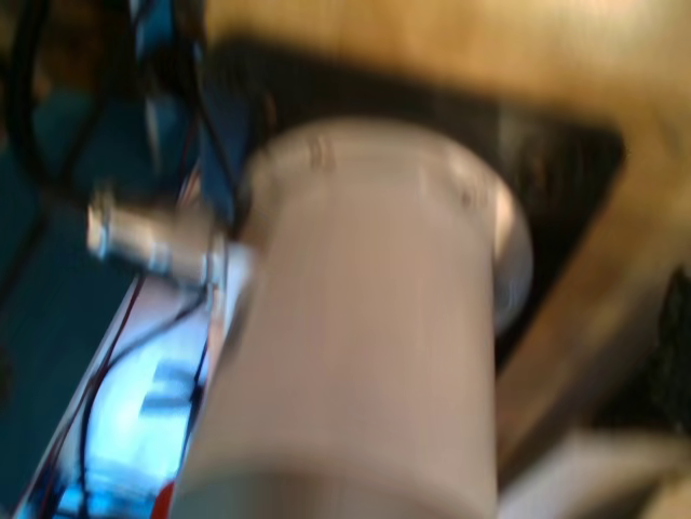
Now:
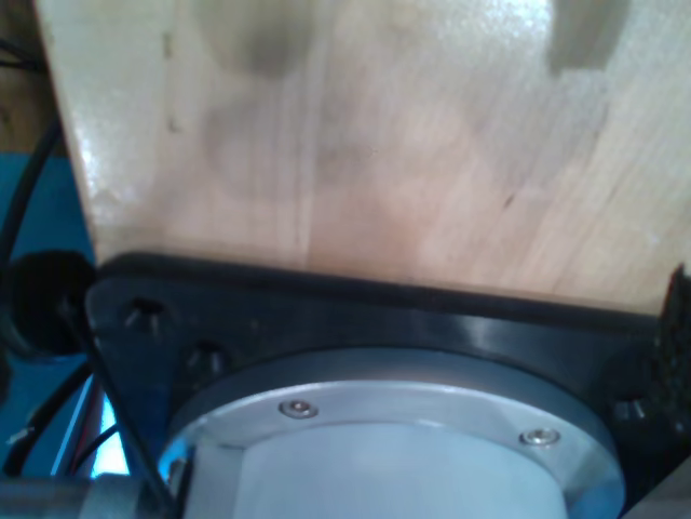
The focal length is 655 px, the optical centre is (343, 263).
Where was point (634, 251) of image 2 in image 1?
[534, 49]
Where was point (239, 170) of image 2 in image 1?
out of view
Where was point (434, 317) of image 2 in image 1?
[411, 89]
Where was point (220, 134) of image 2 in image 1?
out of view
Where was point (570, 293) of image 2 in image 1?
[497, 82]
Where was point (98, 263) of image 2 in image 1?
[209, 38]
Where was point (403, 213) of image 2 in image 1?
[397, 11]
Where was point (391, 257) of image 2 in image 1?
[388, 46]
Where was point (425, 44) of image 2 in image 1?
out of view
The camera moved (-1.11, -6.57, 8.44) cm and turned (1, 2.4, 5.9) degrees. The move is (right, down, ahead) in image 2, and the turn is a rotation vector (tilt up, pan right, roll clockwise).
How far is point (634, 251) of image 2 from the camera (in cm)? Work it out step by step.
Same point in image 1: (534, 49)
Lens distortion: small
With the camera's turn undone = (534, 49) rotated by (-1, -2.4, -5.9) degrees = (482, 47)
Shift in y = 47 - 251 = -204 px
Pixels from centre = 47 - 263 = -216 px
Depth = (focal length * move down - pixels from centre * move ahead) / shift = (655 * (-6.57) - (-216) * 8.44) / (-204) = (-4303.35 - (-1823.04)) / (-204) = -2480.31 / (-204) = 12.2 cm
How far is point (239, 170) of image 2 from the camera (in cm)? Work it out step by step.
Same point in image 1: out of view, so can't triangulate
Estimated depth: about 11.6 cm
